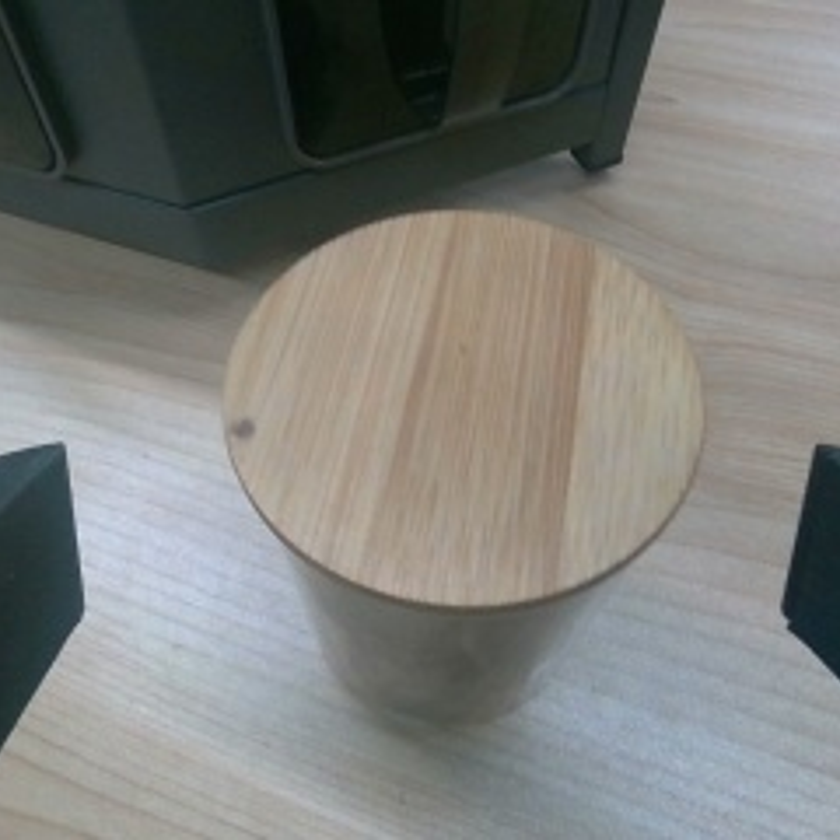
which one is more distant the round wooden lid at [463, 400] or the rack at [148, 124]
rack
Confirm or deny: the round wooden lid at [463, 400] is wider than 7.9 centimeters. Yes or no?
no
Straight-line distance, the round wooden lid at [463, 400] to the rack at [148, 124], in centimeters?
10.1
